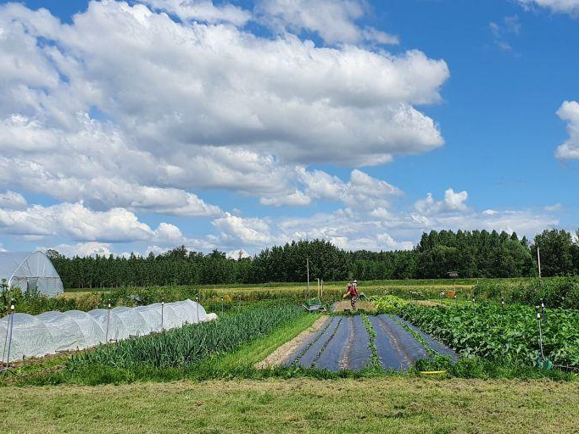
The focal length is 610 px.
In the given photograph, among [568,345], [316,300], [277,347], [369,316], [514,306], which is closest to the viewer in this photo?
[568,345]

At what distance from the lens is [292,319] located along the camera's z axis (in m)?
27.8

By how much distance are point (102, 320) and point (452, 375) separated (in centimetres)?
1239

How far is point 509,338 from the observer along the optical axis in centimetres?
1319

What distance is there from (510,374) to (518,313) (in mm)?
11253

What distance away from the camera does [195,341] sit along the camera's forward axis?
14524 millimetres

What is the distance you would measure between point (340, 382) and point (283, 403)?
6.17ft

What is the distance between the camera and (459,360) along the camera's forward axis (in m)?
11.7

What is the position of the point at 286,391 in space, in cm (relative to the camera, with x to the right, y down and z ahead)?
(-3, 279, 982)

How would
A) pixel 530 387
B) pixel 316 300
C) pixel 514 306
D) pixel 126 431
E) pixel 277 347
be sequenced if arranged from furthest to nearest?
pixel 316 300 > pixel 514 306 > pixel 277 347 > pixel 530 387 > pixel 126 431

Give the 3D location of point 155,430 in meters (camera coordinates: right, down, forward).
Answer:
(-1.62, 2.61, 7.65)

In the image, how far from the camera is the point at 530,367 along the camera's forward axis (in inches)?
427

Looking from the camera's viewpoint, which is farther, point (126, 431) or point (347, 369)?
point (347, 369)

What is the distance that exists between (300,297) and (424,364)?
41.3 metres

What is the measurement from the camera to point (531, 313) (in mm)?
20491

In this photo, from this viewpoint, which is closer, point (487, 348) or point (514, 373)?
point (514, 373)

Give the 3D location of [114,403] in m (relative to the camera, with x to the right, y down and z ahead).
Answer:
(-2.56, 2.76, 9.28)

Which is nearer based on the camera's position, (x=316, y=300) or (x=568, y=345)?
(x=568, y=345)

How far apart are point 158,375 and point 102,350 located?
8.50ft

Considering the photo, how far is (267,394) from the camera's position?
9.52 metres

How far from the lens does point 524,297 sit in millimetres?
32116

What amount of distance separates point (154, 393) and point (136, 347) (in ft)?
12.3

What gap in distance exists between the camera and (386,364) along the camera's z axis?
1345 centimetres
